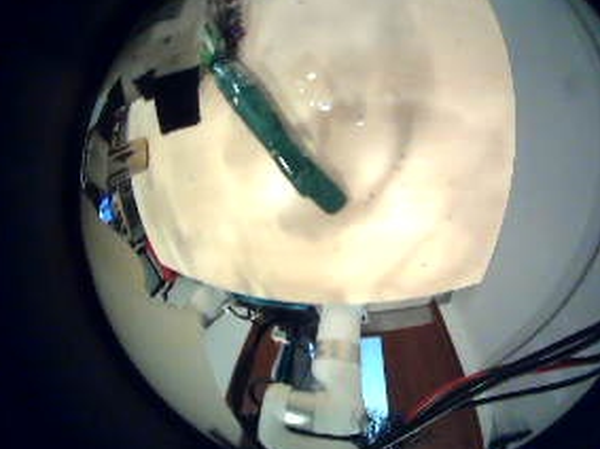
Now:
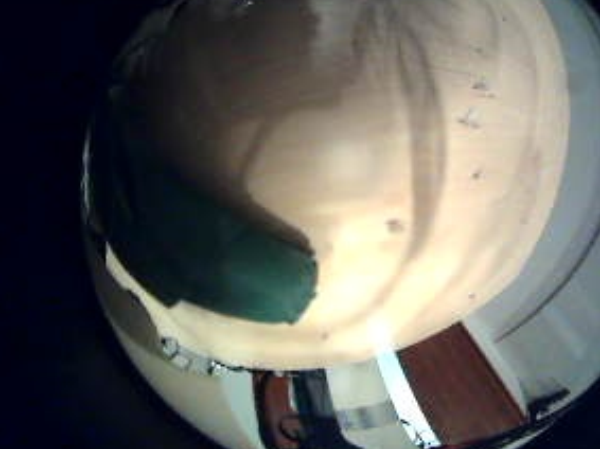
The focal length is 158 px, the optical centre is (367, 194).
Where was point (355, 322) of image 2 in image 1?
[353, 237]
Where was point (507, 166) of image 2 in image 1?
[418, 181]
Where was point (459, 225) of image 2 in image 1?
[395, 199]
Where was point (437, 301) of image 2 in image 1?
[394, 244]
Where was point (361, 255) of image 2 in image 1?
[360, 199]
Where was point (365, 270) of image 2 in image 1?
[361, 205]
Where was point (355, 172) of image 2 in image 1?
[362, 175]
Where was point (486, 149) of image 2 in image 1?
[403, 174]
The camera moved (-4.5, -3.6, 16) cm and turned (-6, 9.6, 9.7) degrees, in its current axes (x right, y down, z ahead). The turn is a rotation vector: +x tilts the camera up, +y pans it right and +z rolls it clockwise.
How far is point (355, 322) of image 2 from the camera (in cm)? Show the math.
In image 1: (353, 237)
Lens distortion: too large to triangulate
Depth by eye: about 8.7 cm
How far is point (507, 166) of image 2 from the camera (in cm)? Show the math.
In image 1: (418, 181)
Lens distortion: too large to triangulate
Depth by eye: about 6.7 cm
